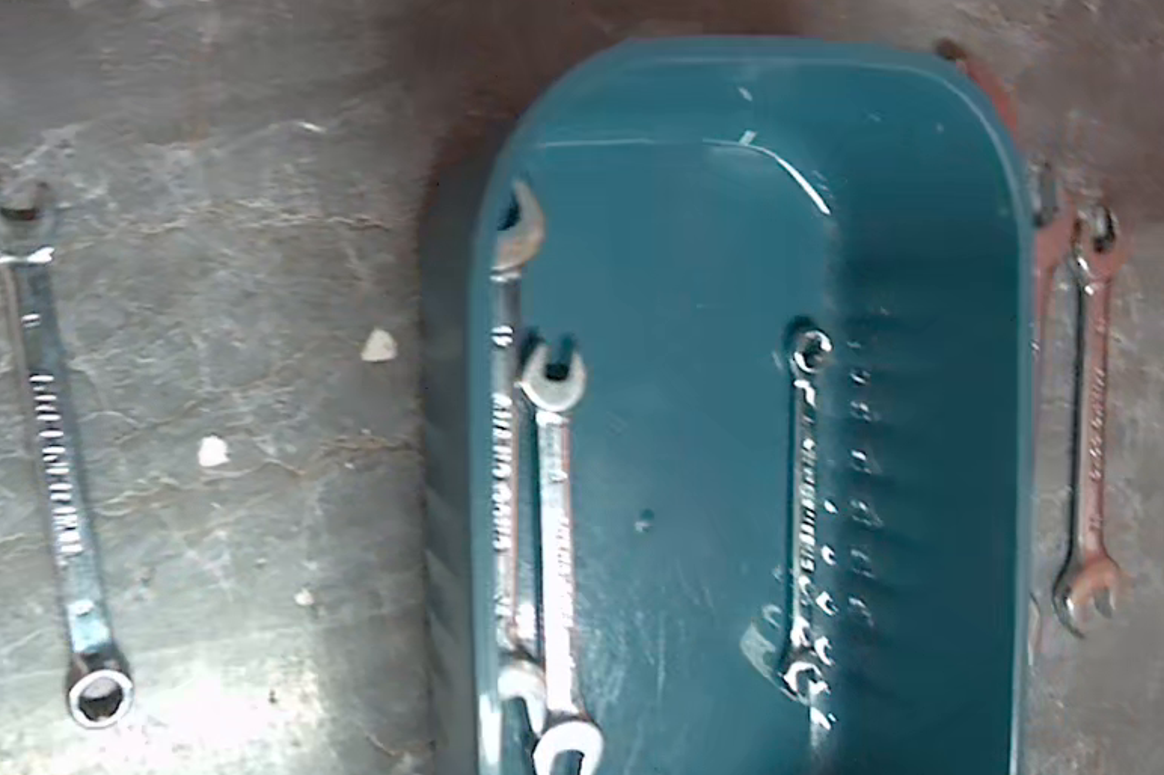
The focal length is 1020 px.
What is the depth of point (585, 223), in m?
0.291
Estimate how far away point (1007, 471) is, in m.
0.282
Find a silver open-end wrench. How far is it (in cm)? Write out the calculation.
Position in the image: (555, 388)
Edge pixels: (554, 372), (567, 753)
Size in the image = sqrt((567 - 554)**2 + (753 - 372)**2) = 381 px
Actual size ~ 10.4 cm
Depth = focal length * actual size / size in the image = 1020 * 10.4 / 381 = 27.8 cm
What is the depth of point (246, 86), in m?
0.251
